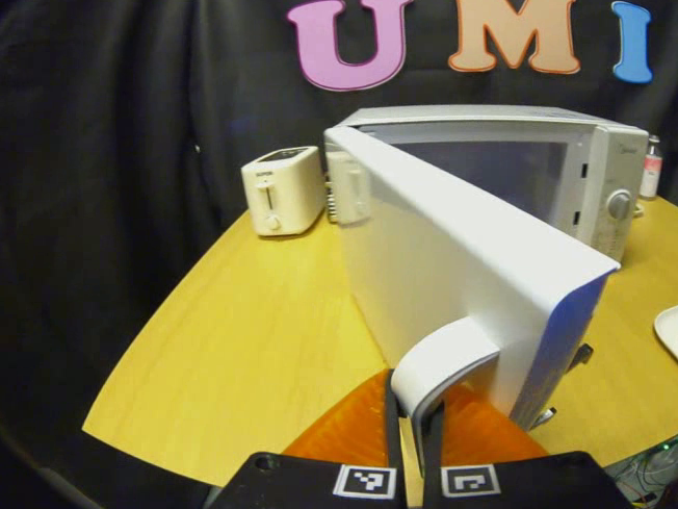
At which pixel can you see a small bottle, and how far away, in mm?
(651,164), 492 mm

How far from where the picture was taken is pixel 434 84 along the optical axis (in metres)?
0.64

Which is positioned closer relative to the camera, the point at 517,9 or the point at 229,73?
the point at 517,9

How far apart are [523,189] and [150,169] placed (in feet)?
2.50

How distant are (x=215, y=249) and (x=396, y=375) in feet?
1.91

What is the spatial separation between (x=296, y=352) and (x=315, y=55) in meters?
0.72

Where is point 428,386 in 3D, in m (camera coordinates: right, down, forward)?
(0.029, 0.054, 0.107)

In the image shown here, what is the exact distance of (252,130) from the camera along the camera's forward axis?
2.561 feet

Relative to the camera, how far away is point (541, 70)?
55.0cm

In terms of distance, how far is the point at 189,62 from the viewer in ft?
2.17

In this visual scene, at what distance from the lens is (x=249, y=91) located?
722 mm

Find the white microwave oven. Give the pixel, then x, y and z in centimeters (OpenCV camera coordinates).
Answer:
[582, 164], at (30.1, -12.7, 32.1)

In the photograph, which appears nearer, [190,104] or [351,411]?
[351,411]

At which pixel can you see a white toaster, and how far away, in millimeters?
(283, 191), 589 millimeters

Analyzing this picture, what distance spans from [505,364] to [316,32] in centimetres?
83.5

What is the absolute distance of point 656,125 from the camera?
520 mm

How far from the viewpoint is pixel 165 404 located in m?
0.30

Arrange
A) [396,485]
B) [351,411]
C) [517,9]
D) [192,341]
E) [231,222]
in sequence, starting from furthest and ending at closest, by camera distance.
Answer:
[231,222] → [517,9] → [192,341] → [351,411] → [396,485]

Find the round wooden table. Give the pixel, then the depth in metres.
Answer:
[250, 341], 0.389 metres

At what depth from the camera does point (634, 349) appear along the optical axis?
24.3cm

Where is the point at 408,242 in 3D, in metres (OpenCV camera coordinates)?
(0.035, -0.007, 0.168)
